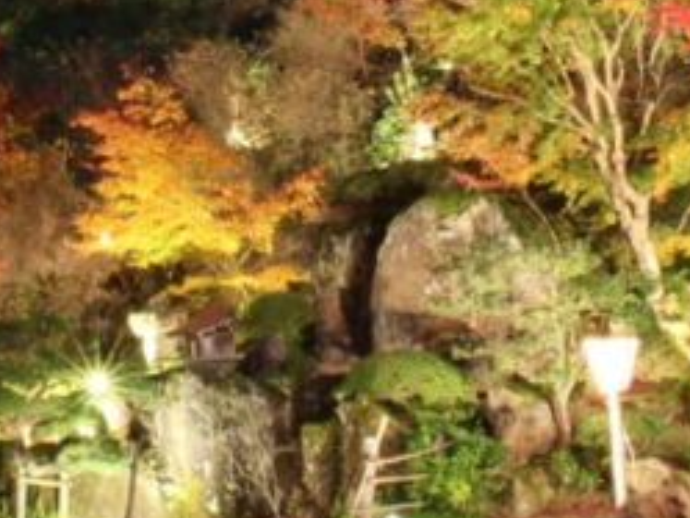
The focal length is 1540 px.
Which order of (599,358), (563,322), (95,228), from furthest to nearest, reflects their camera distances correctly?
(95,228) → (563,322) → (599,358)

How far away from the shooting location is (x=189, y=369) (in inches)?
666

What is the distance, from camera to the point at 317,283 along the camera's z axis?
18698 mm

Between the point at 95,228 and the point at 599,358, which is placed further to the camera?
the point at 95,228

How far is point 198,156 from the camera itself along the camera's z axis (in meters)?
18.4

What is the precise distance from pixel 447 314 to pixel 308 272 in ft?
9.74

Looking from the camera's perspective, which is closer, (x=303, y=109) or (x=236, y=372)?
(x=236, y=372)

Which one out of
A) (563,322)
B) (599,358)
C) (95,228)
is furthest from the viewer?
(95,228)

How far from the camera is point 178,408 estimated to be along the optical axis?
16.0 metres

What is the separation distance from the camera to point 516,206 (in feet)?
58.9

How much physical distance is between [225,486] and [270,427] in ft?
2.61

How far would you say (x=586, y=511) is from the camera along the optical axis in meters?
14.2

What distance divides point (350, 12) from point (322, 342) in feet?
16.4

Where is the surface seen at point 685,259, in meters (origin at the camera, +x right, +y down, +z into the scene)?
(3.64, -0.02, 16.90)

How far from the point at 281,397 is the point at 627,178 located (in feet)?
14.5

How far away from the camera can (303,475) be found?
15.9 metres

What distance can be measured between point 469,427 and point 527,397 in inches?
24.9

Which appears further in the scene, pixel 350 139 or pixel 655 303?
pixel 350 139

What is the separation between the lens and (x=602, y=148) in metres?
16.3

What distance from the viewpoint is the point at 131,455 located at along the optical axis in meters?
15.7

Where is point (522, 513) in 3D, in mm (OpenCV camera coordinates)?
(1592, 2296, 14353)

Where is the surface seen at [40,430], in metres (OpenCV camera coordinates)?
(-3.25, 1.83, 16.41)

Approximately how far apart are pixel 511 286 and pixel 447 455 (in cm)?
195
